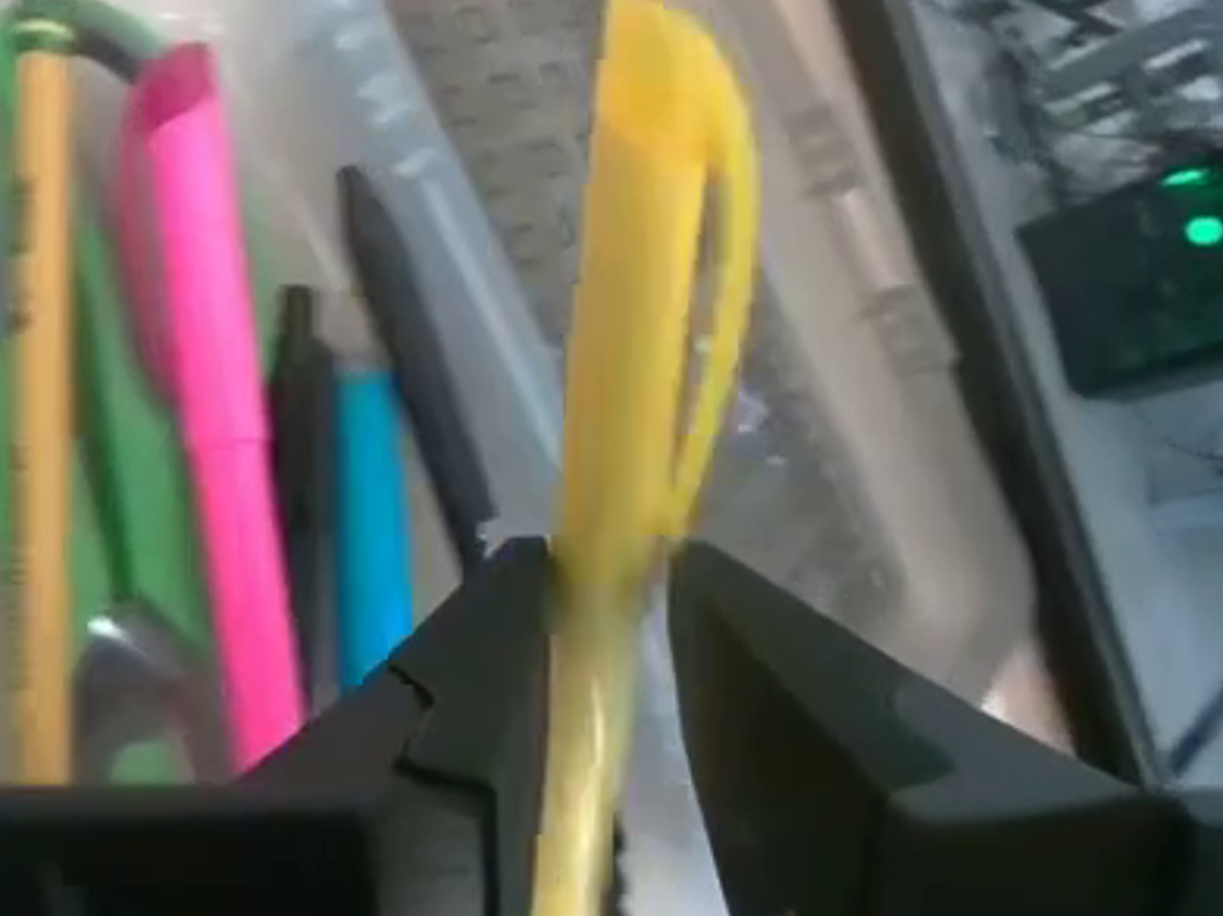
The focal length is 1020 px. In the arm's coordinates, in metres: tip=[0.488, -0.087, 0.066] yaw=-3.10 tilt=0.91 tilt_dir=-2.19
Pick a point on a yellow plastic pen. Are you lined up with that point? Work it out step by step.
Yellow plastic pen: at (645, 304)
Going straight down, the gripper lands at: (329, 626)
Gap right in the image ≈ -0.014 m, after correcting for the viewing angle (in raw pixels, the point is right of the landing spot)
Gap up in the image ≈ 0.022 m
Image right, in the arm's axes = (cos(yaw), sin(yaw)) = (cos(-3.10), sin(-3.10)) = (-0.999, -0.042)
Image up, in the arm's axes = (-sin(yaw), cos(yaw)) = (0.042, -0.999)
Move = gap right * image right + gap up * image up = -0.014 * (-0.999, -0.042) + 0.022 * (0.042, -0.999) = (0.015, -0.021) m
New position = tip + move = (0.488, -0.087) + (0.015, -0.021) = (0.503, -0.108) m
Distance to move = sqrt(0.015^2 + (-0.021)^2) = 0.026 m
Lined up (within 0.02 m)? 0.026 >= 0.02, so no
